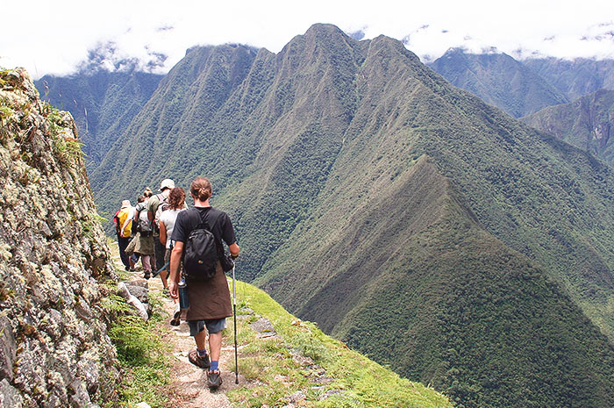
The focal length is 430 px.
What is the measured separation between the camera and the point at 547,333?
255ft

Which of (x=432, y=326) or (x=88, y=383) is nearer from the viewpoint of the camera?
(x=88, y=383)

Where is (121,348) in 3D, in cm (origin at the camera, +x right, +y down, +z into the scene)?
(-292, 228, 670)

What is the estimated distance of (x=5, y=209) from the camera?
4.47m

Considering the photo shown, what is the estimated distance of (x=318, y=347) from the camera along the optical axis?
8.90 m

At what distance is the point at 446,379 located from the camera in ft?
227

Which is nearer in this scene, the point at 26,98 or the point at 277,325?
the point at 26,98

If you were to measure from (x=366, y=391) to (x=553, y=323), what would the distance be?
8722 centimetres

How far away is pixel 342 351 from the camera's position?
1060 cm

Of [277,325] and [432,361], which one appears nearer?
[277,325]

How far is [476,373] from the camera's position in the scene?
70.6 metres

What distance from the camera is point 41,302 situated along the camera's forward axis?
4559mm

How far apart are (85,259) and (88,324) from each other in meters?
1.51

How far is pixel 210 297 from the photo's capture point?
6293 millimetres

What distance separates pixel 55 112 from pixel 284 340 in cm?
637

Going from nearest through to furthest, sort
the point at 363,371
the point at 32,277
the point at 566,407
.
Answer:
the point at 32,277 < the point at 363,371 < the point at 566,407

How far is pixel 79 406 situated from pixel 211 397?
2055mm

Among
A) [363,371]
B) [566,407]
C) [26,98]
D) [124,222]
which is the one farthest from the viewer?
[566,407]

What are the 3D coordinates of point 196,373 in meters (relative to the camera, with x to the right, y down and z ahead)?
(-1.82, 2.78, 6.98)

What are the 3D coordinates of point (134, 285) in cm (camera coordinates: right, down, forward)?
(-412, 195, 1016)

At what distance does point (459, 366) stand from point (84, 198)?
7520 cm

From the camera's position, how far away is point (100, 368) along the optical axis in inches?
209

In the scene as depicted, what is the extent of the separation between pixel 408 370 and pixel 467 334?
12.8 m
